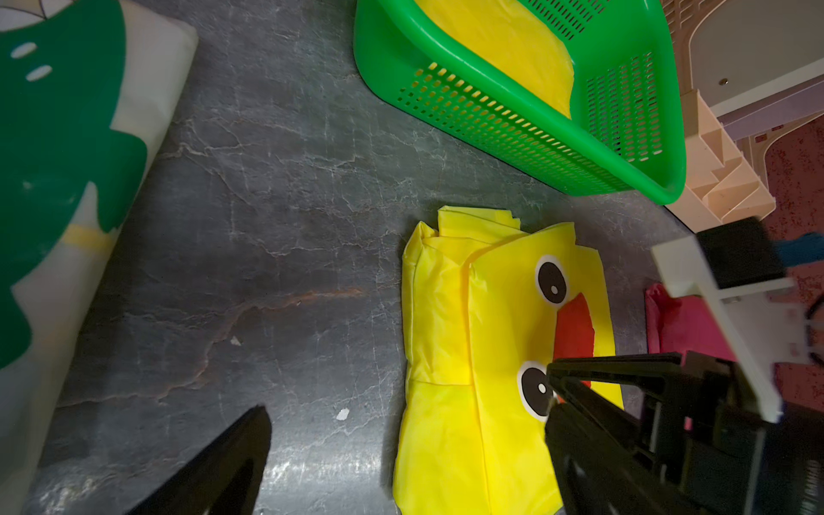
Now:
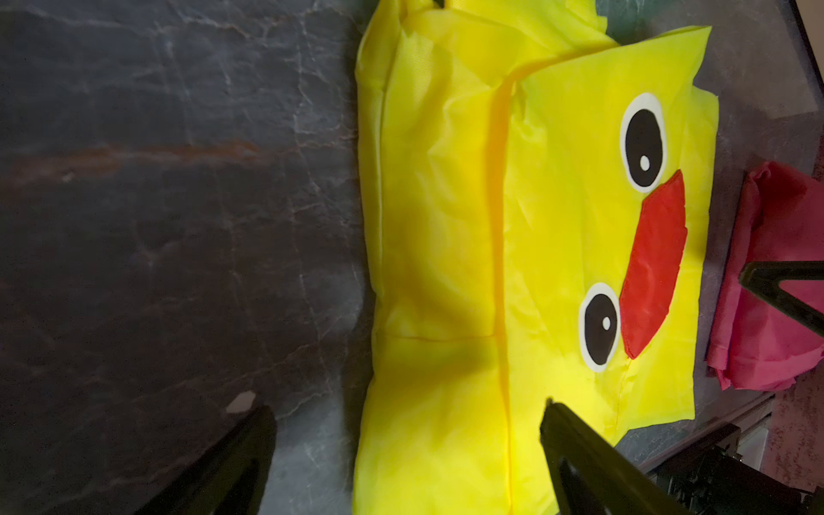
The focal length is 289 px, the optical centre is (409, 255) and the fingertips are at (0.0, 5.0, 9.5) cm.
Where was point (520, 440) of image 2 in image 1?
[491, 458]
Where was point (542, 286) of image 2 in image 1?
[492, 358]
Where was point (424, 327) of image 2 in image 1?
[433, 376]
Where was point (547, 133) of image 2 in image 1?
[487, 283]
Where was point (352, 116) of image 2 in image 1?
[399, 274]
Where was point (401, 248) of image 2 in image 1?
[421, 335]
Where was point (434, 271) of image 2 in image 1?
[437, 347]
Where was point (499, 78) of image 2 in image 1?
[463, 260]
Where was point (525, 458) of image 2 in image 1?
[495, 473]
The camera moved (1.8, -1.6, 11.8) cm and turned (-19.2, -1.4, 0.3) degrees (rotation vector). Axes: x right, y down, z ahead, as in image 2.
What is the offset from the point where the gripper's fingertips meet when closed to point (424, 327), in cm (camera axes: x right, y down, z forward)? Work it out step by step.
Match in image 1: (433, 376)
Lens distortion: small, but non-square pixels can throw off triangulation
Depth ~ 10.5 cm
Right of the camera = (x - centre x) * depth / focal length = (424 - 409) * 10.5 / 289 = 0.5 cm
Down from the camera = (y - centre y) * depth / focal length = (327 - 255) * 10.5 / 289 = 2.6 cm
From the fingertips = (right, down, depth) - fingertips = (0.5, 2.6, 10.5) - (0.0, 5.0, 9.5) = (0.5, -2.4, 1.0) cm
Would closing now pinch that exact spot? no
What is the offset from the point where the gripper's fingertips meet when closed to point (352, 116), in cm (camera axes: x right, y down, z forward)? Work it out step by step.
Match in image 1: (399, 274)
Lens distortion: small, but non-square pixels can throw off triangulation
Depth ~ 10.3 cm
Right of the camera ~ -2.0 cm
Down from the camera ~ -4.6 cm
From the fingertips = (right, down, depth) - fingertips = (-2.0, -4.6, 10.3) - (0.0, 5.0, 9.5) = (-2.0, -9.6, 0.8) cm
Would closing now pinch that exact spot? no
